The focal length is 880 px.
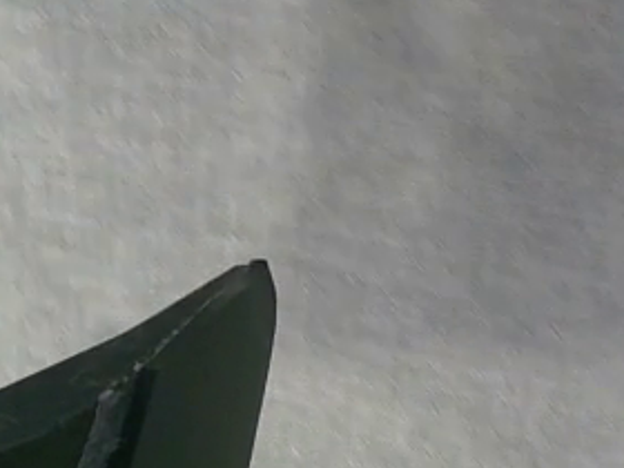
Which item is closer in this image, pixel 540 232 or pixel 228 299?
pixel 228 299

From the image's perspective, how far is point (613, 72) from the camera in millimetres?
174

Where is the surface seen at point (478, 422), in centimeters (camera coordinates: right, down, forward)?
(4.2, 4.7, 21.8)

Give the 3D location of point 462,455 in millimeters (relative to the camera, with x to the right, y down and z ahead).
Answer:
(39, 57, 223)

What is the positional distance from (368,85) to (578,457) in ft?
0.348

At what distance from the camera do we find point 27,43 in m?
0.213

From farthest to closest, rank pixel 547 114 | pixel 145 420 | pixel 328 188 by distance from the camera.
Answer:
pixel 328 188 > pixel 547 114 > pixel 145 420

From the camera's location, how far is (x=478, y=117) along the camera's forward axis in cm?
18.6

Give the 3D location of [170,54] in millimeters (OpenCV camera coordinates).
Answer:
(-31, -40, 203)

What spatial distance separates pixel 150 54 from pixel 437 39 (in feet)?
0.217

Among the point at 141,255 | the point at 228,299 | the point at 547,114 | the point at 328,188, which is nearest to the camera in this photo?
the point at 228,299

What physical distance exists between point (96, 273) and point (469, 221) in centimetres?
9.6

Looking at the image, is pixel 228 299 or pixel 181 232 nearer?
pixel 228 299

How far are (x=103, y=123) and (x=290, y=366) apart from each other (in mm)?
74

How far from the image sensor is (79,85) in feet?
0.699

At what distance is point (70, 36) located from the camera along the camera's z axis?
20.9 centimetres

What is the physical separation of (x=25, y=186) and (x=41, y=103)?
2.3cm

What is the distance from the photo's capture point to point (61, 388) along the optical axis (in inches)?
3.85

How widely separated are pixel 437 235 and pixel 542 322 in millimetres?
32

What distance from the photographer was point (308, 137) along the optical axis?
201mm

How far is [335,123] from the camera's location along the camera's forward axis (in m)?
0.198

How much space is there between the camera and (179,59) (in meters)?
0.203

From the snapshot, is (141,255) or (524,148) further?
(141,255)
